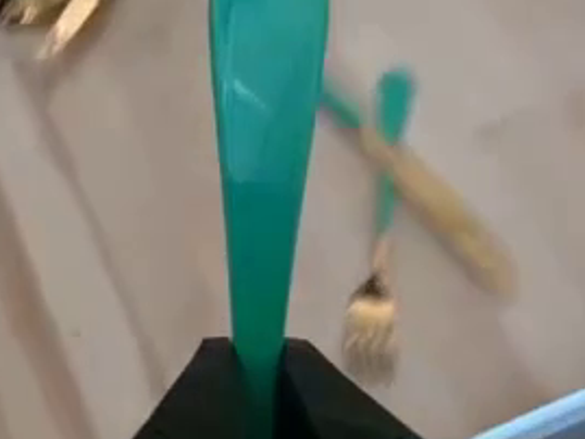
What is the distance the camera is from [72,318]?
1.323 feet

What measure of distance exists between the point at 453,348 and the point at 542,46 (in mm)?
202

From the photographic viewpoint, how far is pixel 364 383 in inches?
15.69

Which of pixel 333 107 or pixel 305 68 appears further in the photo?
pixel 333 107

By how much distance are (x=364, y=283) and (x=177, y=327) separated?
11.1 centimetres

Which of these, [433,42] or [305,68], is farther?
[433,42]

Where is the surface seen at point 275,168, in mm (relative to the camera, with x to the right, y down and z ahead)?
(-3, -7, 99)

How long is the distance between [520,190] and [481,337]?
93 mm

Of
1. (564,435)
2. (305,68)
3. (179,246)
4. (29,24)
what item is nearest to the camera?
(305,68)

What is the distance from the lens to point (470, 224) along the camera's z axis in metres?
0.429

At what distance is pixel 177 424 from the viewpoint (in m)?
0.073

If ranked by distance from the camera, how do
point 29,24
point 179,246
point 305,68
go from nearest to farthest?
point 305,68 → point 179,246 → point 29,24

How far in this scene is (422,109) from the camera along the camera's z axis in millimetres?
454

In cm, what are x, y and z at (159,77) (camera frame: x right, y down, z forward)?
(-8.8, -9.3, 45.7)

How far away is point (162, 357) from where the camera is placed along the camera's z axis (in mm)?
398

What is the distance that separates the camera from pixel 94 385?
1.283 feet

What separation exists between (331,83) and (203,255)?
0.138 meters

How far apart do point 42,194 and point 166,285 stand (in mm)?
101

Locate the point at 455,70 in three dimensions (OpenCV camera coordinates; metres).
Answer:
(0.099, -0.093, 0.464)

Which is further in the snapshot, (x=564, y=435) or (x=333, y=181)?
(x=333, y=181)

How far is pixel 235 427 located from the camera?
0.074m

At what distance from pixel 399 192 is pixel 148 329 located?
6.67 inches

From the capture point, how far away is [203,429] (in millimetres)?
72
